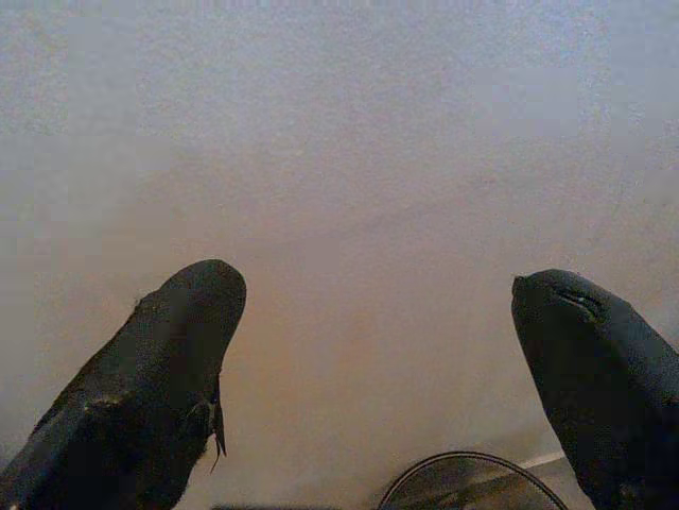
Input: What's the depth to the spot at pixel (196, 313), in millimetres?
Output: roughly 78 millimeters
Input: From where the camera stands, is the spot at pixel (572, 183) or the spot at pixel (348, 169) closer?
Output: the spot at pixel (348, 169)
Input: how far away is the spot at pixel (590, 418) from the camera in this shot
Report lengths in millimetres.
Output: roughly 73 millimeters
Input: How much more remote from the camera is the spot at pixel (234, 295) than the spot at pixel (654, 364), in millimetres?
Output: roughly 34 millimeters
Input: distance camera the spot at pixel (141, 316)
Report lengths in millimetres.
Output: roughly 74 millimeters
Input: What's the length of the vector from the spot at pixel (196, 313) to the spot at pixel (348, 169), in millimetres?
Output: roughly 156 millimeters
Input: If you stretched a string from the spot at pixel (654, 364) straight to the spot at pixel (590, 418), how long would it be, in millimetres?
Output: roughly 14 millimeters
